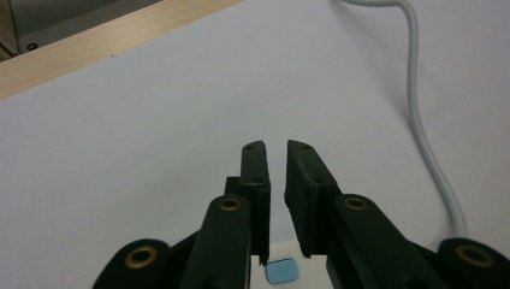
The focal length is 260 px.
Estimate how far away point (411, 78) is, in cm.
25.5
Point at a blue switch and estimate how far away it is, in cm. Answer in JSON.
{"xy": [282, 271], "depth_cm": 14.9}
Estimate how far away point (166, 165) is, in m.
0.225
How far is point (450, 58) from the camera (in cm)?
26.8
